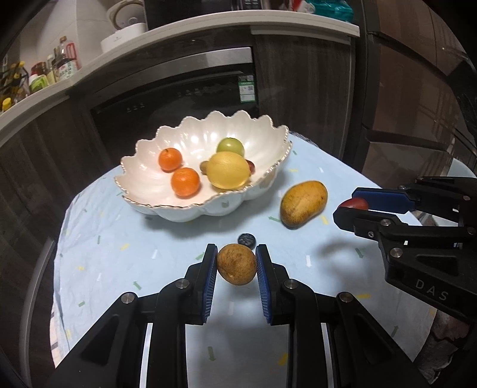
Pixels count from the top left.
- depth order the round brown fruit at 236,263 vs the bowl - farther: The bowl
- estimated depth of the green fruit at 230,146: 29 cm
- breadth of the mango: 5 cm
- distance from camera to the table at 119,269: 20 cm
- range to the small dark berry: 21 cm
